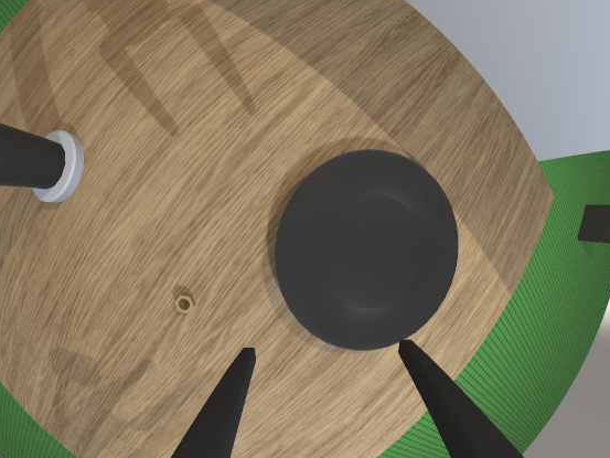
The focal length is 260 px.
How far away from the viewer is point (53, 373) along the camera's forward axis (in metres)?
0.221

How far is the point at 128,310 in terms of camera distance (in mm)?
248

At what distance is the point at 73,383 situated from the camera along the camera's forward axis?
22.8cm

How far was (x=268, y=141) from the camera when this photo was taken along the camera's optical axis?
27.1 cm

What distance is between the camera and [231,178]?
0.266m

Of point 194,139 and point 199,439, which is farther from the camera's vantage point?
point 194,139

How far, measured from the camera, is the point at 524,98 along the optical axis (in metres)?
0.391

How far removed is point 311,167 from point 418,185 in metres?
0.128

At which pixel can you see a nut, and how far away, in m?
(181, 306), 0.255 m

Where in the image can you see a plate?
(366, 249)

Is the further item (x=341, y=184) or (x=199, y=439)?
(x=341, y=184)

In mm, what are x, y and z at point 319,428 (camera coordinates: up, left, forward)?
(-277, -23, 293)

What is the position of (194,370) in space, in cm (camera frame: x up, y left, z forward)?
(-16.7, 13.0, 26.3)

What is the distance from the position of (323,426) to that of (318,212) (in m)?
0.291

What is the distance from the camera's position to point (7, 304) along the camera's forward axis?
203mm

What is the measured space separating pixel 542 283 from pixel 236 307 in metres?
2.373

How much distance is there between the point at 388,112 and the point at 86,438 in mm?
682

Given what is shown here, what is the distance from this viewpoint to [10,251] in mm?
206
